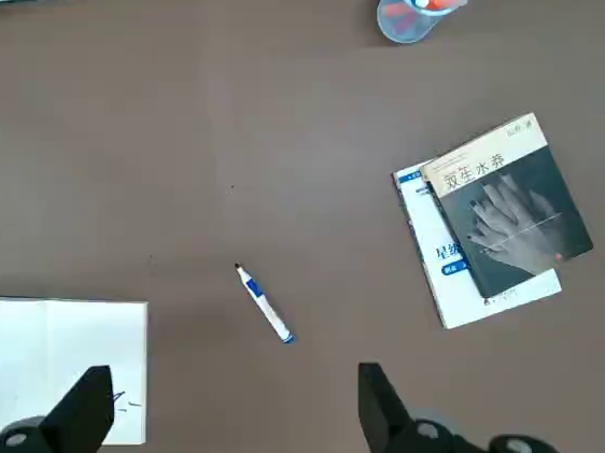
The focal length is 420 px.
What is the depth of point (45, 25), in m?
0.598
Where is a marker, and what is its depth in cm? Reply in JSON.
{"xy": [263, 305], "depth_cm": 59.8}
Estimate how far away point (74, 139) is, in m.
0.603
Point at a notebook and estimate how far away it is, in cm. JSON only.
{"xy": [48, 367], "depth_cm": 60.0}
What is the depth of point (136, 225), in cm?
60.5
